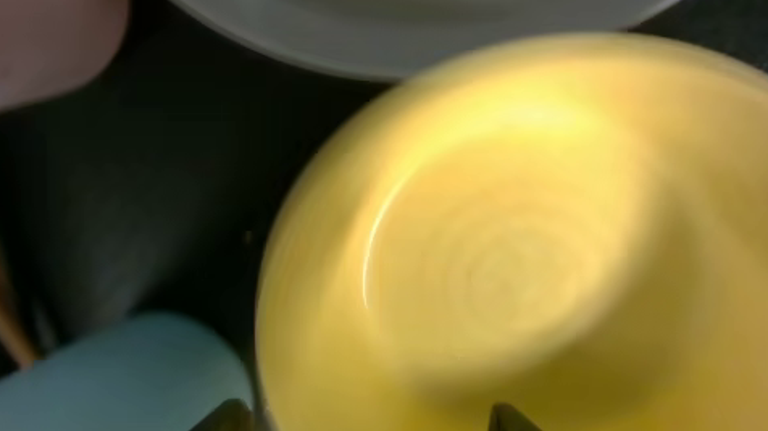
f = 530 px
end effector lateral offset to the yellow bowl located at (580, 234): 0.06 m right.
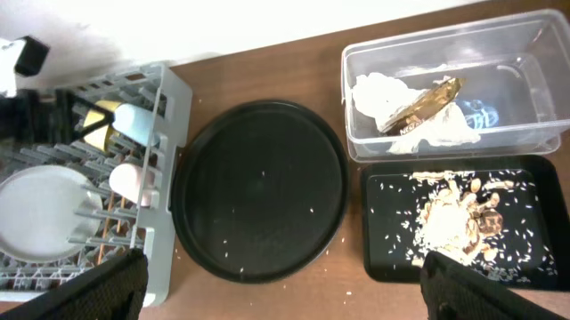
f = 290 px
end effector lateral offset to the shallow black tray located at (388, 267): 0.17 m right.
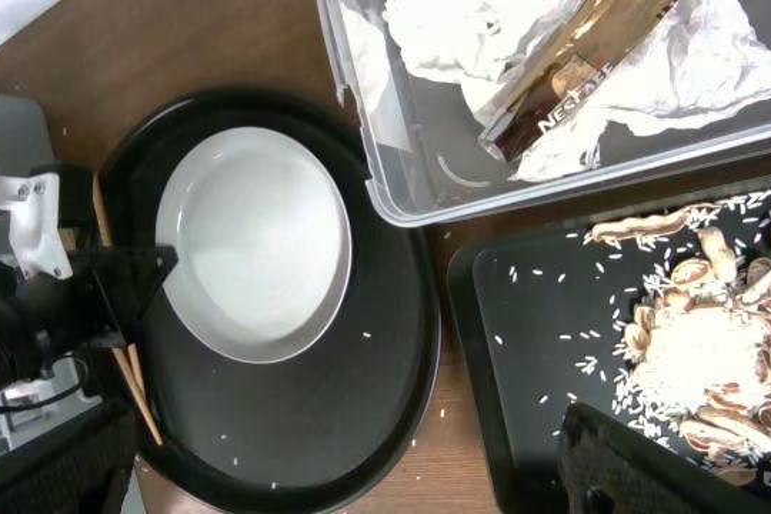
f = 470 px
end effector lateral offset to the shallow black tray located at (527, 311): 0.12 m right.
